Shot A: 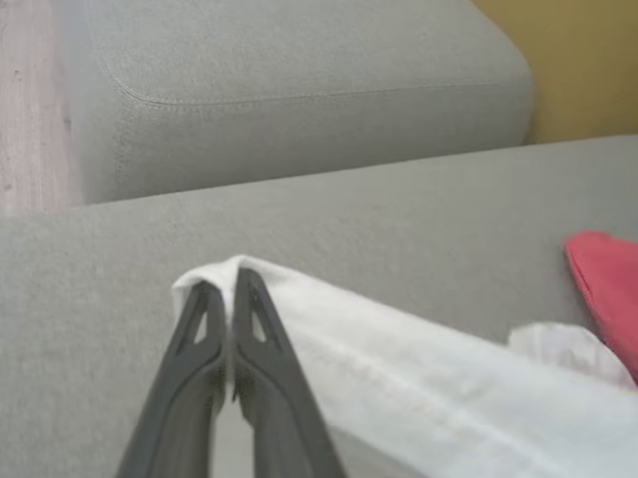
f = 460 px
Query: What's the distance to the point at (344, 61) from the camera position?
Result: Roughly 50.8 centimeters.
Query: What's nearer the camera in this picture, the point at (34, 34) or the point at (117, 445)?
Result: The point at (117, 445), by the look of it.
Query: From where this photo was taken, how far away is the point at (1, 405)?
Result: Its depth is about 18.5 centimeters.
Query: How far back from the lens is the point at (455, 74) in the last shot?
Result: Depth: 56.5 centimeters.
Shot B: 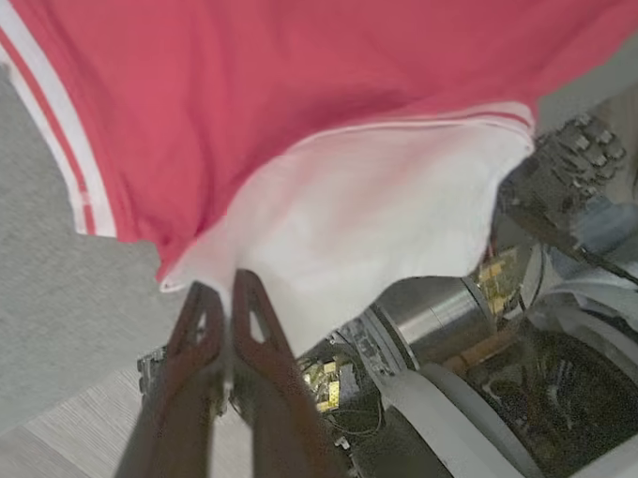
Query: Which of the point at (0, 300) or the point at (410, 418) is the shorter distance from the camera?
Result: The closer one is the point at (0, 300).
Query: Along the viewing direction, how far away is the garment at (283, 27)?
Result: It's about 16.8 centimeters away.
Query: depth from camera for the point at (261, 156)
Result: 18.5 centimeters, roughly.
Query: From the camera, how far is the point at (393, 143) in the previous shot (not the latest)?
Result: Looks like 55.1 centimeters.
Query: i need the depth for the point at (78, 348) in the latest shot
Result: I'd say 22.8 centimeters.
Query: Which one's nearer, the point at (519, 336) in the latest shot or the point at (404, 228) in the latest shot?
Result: The point at (404, 228) in the latest shot, I think.
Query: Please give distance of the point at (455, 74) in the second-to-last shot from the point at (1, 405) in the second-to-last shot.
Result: My estimate is 55.2 centimeters.
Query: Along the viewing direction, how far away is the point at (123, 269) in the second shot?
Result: Its depth is about 20.9 centimeters.
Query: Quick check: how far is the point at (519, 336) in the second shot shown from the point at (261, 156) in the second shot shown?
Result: Somewhere around 33.1 centimeters.
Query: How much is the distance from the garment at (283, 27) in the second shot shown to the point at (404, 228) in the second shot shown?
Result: They're about 8.7 centimeters apart.
